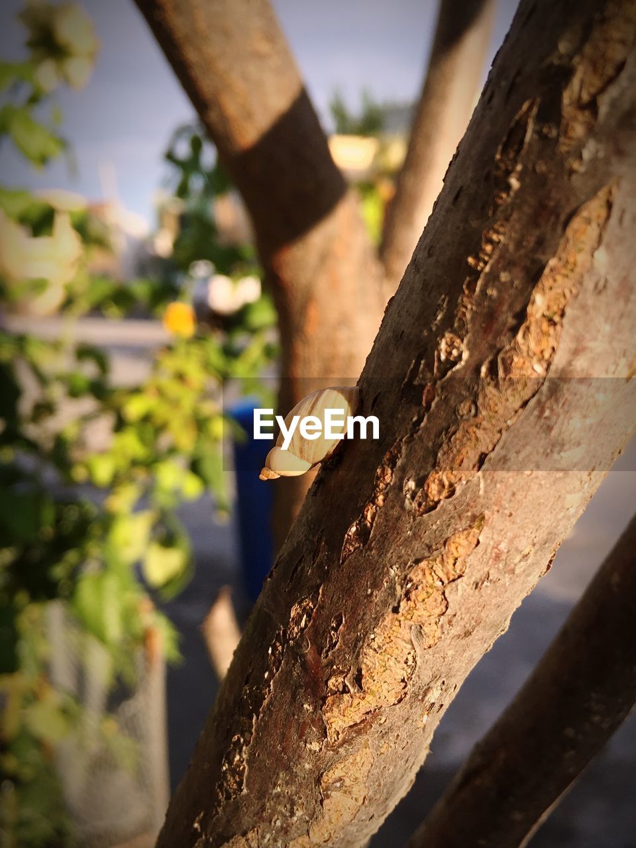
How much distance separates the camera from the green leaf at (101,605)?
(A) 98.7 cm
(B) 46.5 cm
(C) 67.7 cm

C

